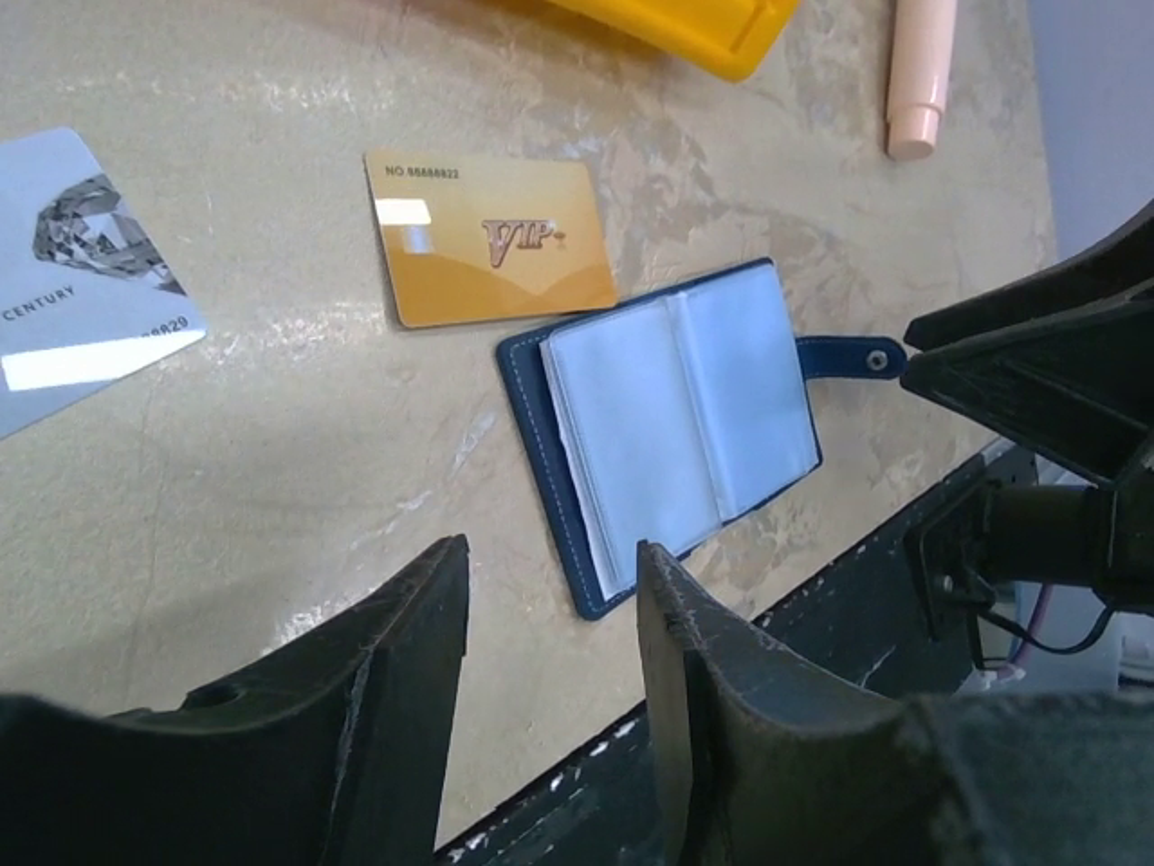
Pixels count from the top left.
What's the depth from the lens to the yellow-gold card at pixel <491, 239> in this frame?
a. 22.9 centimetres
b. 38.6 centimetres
a.
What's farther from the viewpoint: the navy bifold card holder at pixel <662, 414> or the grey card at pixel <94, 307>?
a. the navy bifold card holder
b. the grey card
a.
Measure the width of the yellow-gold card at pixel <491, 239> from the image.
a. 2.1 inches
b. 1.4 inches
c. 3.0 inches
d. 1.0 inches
a.
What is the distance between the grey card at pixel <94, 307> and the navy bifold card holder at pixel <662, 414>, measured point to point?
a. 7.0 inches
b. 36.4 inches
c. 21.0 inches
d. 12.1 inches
a.
